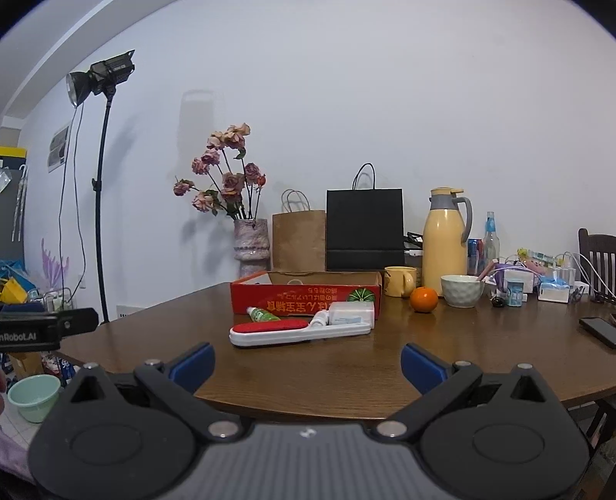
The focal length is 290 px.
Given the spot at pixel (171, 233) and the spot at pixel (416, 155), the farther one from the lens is the spot at pixel (171, 233).
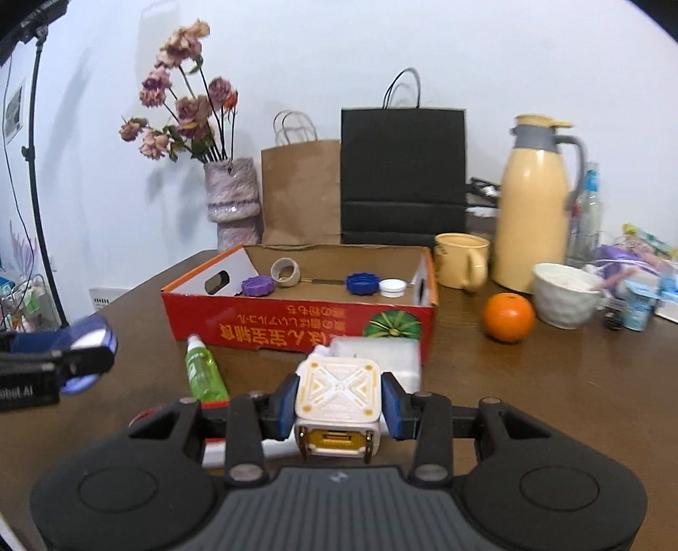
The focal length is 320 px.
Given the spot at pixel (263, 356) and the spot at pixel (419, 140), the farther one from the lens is the spot at pixel (419, 140).
